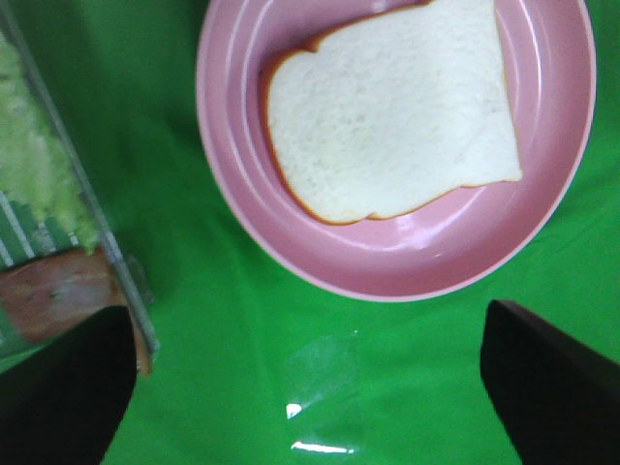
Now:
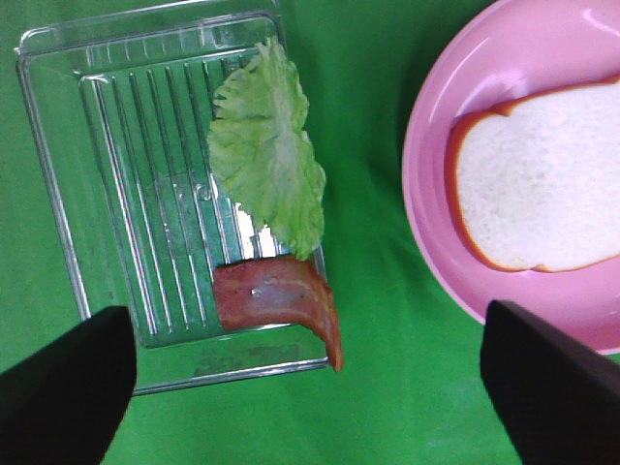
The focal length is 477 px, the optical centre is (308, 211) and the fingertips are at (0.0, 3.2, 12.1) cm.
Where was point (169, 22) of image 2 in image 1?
out of view
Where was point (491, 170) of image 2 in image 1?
[307, 117]
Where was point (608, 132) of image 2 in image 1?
[426, 61]
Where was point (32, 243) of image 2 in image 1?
out of view
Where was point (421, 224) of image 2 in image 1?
[240, 187]
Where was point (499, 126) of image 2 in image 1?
[308, 65]
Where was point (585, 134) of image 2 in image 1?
[401, 66]
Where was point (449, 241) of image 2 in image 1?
[275, 202]
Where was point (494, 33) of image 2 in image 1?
out of view
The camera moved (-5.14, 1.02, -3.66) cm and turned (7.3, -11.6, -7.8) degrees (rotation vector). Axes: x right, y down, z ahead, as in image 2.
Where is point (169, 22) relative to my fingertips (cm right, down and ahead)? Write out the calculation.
Same point in image 1: out of view, so can't triangulate
Estimated depth ≈ 27.4 cm
Right of the camera ≈ -7.9 cm
Down from the camera ≈ -10.7 cm
Offset = (right, down, depth) - fingertips = (-7.9, -10.7, 27.4) - (0.0, 3.2, 12.1) = (-7.9, -13.9, 15.3) cm
Between the fingers? no
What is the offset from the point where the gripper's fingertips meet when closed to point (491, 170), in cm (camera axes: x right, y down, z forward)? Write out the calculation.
Same point in image 1: (307, 117)
Lens distortion: small
Corrected for the turn = (307, 117) rotated by (-7.3, 11.6, 7.8) degrees = (413, 185)
Shift in x = 413 - 491 = -78 px
Pixels from centre = 413 - 308 = 105 px
Depth = (focal length * move right - pixels from centre * move ahead) / shift = (477 * (-5.14) - 105 * (-3.66)) / (-78) = (-2451.78 - (-384.3)) / (-78) = -2067.48 / (-78) = 26.5 cm
Right of the camera = (x - centre x) * depth / focal length = (491 - 308) * 26.5 / 477 = 10.2 cm
Down from the camera = (y - centre y) * depth / focal length = (170 - 211) * 26.5 / 477 = -2.3 cm
Offset = (right, down, depth) - fingertips = (10.2, -2.3, 26.5) - (0.0, 3.2, 12.1) = (10.2, -5.5, 14.4) cm
Between the fingers? no
